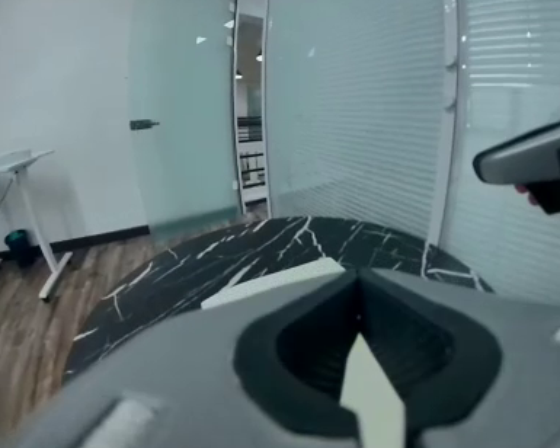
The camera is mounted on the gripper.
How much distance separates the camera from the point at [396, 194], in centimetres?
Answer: 59 cm
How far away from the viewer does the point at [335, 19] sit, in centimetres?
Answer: 54 cm
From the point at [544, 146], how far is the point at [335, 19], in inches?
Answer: 32 in
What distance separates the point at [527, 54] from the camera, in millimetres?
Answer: 154 mm
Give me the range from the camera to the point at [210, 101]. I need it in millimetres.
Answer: 1787 mm
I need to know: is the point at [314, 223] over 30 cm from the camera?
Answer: yes
